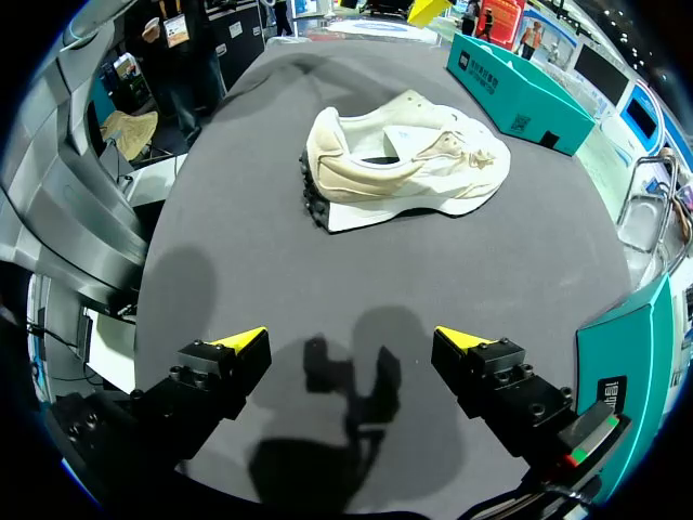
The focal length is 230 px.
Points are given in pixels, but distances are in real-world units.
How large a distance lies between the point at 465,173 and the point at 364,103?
0.867 ft

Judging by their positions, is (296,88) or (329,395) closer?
(329,395)

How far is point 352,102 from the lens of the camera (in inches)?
14.67

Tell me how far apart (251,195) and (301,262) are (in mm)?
121

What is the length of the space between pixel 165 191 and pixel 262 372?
790 millimetres

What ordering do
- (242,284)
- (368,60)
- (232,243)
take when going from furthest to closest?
(368,60), (232,243), (242,284)

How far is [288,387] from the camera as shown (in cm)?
18.5

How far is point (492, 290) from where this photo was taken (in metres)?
0.23

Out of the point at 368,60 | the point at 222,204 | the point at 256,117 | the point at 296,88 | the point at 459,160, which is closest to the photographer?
the point at 459,160

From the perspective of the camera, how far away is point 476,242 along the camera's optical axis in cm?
25.2

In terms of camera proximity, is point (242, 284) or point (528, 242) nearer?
point (242, 284)

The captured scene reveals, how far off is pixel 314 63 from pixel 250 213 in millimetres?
522

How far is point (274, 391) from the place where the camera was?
182 millimetres

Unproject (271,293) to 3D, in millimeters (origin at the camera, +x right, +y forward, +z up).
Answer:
(-83, 224, -45)

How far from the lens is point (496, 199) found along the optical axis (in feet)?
0.92

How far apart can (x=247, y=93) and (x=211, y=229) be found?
0.38 metres

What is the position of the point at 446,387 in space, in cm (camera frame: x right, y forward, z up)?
(9.5, 18.4, -13.7)

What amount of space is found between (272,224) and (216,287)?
0.10 m

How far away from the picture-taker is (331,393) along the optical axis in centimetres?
18.4

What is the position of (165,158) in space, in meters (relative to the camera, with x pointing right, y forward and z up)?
(-1.546, 1.324, 0.752)

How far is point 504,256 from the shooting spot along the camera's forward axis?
244mm

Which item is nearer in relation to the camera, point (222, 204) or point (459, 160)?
point (459, 160)

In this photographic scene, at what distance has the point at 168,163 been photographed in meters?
0.62
